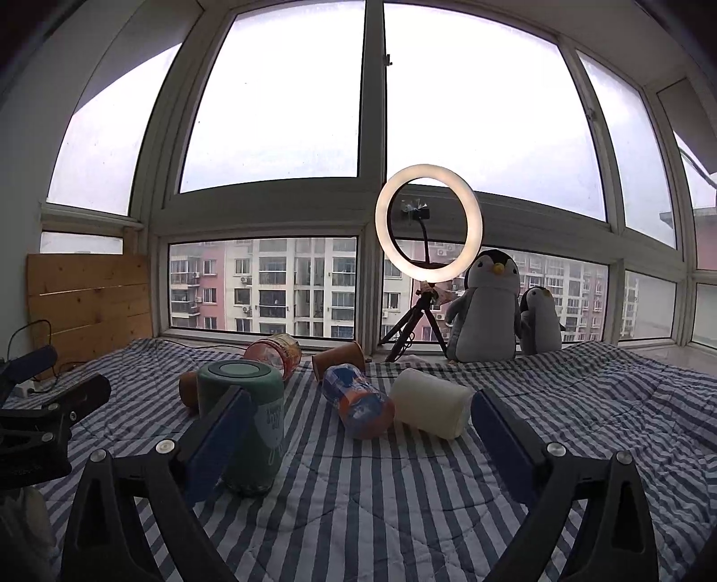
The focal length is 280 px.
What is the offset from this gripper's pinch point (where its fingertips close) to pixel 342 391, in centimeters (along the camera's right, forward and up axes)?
(-2.3, 21.1, -6.6)

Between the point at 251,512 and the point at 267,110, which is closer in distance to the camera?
the point at 251,512

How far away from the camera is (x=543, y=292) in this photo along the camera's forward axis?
63.9cm

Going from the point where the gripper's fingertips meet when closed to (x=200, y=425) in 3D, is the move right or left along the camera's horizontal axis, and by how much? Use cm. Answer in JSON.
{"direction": "left", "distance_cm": 5.6}

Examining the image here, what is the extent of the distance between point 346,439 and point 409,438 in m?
0.080

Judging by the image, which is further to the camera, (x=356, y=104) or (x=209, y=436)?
(x=356, y=104)

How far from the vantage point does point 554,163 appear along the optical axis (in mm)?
668

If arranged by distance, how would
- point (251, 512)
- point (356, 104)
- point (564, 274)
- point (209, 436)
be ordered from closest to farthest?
point (209, 436) → point (251, 512) → point (356, 104) → point (564, 274)

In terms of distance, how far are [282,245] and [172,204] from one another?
0.407 metres

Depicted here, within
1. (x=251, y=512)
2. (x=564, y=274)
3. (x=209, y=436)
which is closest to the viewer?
(x=209, y=436)

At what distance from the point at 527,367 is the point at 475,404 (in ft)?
1.799

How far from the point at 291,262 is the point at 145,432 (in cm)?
59.1

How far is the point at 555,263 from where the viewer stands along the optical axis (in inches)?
28.13

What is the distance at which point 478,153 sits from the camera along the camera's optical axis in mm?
681

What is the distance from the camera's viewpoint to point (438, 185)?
64.0 centimetres

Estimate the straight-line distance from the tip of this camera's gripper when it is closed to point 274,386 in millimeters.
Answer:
105

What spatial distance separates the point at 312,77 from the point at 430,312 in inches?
31.79

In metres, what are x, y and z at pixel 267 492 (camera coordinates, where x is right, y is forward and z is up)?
(-0.087, 0.207, -0.170)

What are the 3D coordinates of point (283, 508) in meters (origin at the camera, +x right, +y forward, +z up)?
(-0.066, 0.189, -0.172)

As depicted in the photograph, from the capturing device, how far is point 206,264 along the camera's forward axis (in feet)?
2.516

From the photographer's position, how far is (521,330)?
0.633 m

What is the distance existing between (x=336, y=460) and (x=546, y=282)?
80.1cm

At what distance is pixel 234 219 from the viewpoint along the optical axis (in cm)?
68.3

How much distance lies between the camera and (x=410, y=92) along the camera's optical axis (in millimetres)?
655

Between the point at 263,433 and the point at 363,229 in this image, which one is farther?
the point at 363,229

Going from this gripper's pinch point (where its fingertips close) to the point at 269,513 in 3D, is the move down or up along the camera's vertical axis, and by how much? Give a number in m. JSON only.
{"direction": "down", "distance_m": 0.136}

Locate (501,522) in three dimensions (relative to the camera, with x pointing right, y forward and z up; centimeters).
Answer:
(12.3, 16.3, -18.3)
